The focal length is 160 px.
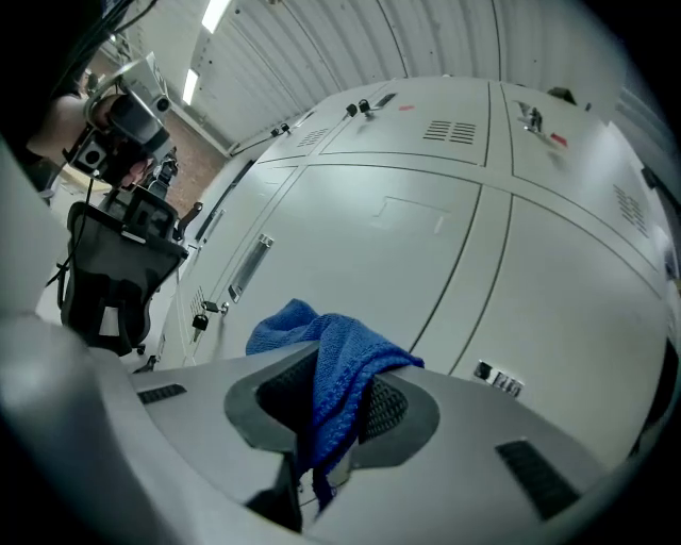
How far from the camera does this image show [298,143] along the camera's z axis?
33.3 centimetres

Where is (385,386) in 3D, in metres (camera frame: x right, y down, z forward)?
(0.022, 0.055, 0.064)

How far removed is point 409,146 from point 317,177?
0.139 m

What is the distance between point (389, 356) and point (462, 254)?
0.307 ft

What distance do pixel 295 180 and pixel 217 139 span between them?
15.443 feet

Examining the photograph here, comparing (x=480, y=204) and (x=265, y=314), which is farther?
(x=265, y=314)

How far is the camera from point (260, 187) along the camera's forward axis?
31.5 centimetres

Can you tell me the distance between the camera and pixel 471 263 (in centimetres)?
10.2

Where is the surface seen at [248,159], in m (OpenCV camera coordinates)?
(-2.047, -2.457, 2.936)

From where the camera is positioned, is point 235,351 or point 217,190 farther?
point 217,190

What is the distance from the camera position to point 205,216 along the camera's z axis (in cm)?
280.1

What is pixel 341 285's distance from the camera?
0.144 metres

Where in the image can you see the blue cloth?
(330, 373)

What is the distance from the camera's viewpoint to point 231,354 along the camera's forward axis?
17.5 centimetres

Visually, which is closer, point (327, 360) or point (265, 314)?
point (327, 360)

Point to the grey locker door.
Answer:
[404,256]

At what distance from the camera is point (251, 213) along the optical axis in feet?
0.926

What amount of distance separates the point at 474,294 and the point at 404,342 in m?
0.061

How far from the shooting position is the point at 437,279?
4.32 inches
